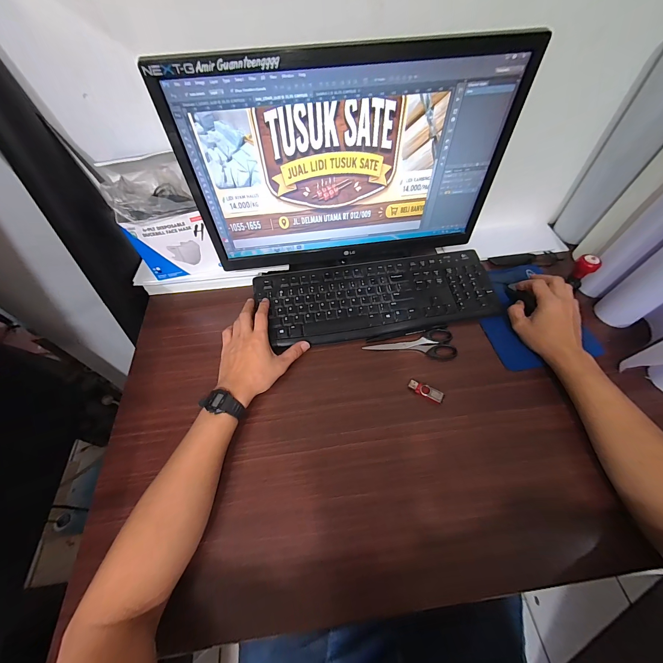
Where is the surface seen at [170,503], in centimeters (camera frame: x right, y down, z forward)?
(-18.2, 19.5, 32.7)

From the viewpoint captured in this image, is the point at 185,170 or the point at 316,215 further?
the point at 316,215

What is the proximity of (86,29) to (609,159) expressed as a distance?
825mm

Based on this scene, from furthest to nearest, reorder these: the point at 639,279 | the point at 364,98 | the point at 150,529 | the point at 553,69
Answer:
the point at 553,69 → the point at 639,279 → the point at 364,98 → the point at 150,529

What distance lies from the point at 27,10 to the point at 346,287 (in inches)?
19.88

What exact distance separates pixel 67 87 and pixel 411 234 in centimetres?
52.6

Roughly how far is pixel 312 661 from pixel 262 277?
587 mm

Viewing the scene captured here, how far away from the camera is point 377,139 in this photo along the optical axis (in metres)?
0.38

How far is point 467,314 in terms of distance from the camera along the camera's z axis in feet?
1.71

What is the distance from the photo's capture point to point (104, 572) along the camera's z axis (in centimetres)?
28.1

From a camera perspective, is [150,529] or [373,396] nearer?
[150,529]

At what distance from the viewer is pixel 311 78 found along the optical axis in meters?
0.32

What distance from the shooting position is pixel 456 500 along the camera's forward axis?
1.182 ft

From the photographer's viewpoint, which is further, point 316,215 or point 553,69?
point 553,69

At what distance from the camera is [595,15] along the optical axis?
0.47 meters

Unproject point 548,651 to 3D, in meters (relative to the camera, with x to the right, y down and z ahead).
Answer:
(0.630, 0.927, 0.838)

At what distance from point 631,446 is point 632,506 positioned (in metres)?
0.07

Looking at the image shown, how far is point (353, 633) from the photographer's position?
0.41 meters

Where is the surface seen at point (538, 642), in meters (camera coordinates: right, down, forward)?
(0.607, 0.913, 0.849)

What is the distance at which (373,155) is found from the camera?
15.39 inches

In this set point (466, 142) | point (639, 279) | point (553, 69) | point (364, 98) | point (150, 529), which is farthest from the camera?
point (553, 69)

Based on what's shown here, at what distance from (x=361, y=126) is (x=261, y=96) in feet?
0.40

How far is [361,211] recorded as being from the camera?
0.45m
